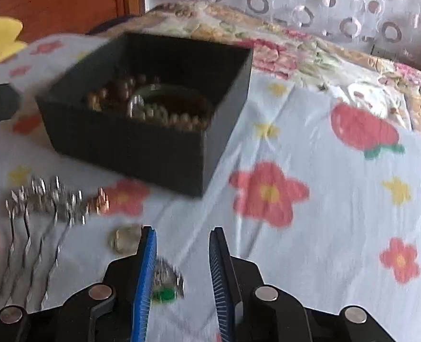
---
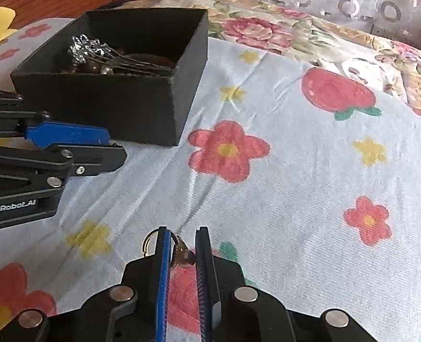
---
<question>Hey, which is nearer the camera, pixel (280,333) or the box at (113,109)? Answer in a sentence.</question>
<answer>Of pixel (280,333) and the box at (113,109), the lower depth value goes to pixel (280,333).</answer>
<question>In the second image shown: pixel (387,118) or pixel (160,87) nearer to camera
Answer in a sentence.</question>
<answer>In the comparison between pixel (387,118) and pixel (160,87), the closer to the camera is pixel (160,87).</answer>
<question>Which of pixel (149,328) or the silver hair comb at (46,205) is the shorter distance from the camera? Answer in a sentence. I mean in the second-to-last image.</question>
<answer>Comparing how far pixel (149,328) and the silver hair comb at (46,205) are from the camera, the nearer is pixel (149,328).</answer>
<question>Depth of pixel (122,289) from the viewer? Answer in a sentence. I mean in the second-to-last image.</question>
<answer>Looking through the camera, pixel (122,289) is about 80 millimeters away.</answer>
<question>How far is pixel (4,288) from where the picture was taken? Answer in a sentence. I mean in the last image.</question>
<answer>The distance from the camera to pixel (4,288) comes out to 127 millimeters.</answer>
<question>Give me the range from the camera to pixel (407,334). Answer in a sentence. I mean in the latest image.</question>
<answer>The distance between the lens and pixel (407,334) is 117 millimeters.</answer>
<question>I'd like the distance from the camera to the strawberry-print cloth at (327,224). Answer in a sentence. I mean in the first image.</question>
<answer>From the lens, the strawberry-print cloth at (327,224) is about 181 millimeters away.</answer>
